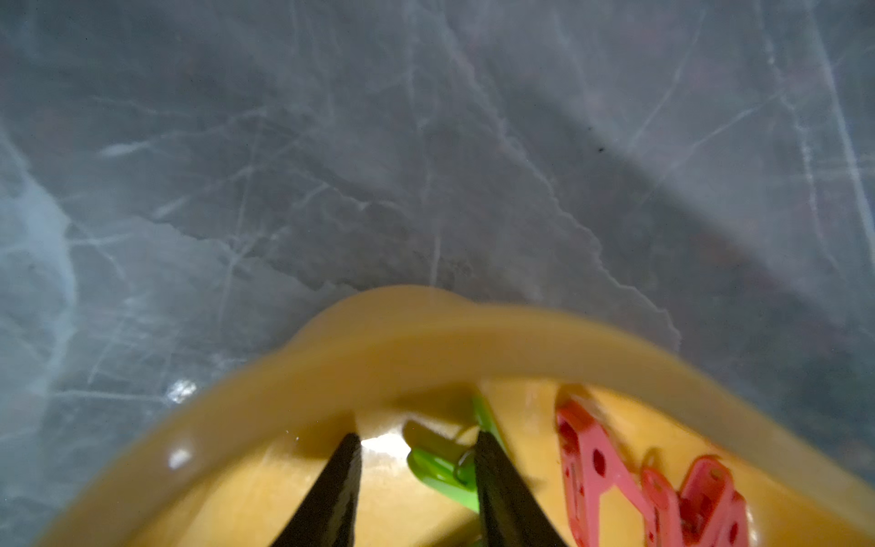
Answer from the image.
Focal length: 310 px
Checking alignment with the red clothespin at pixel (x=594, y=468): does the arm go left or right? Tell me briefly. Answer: Right, that's it.
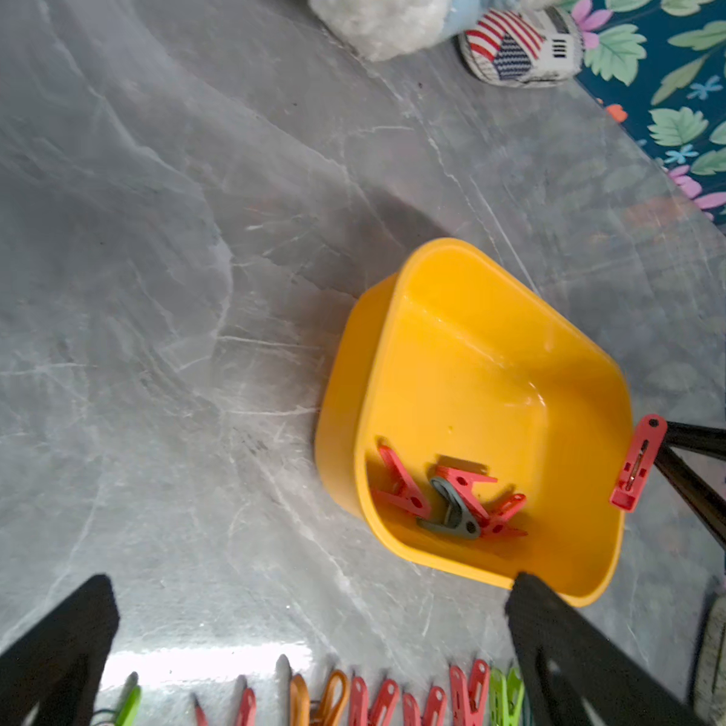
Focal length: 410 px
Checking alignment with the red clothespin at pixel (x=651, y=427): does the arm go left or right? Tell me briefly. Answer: Right, that's it.
